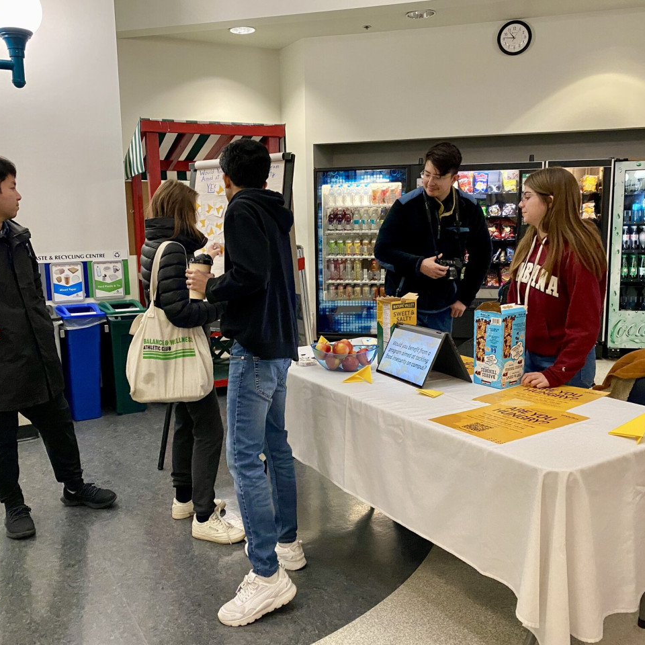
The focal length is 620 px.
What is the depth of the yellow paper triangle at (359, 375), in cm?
244.7
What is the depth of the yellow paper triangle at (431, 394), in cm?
222.5
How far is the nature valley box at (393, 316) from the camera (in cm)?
260.9
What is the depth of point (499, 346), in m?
2.258
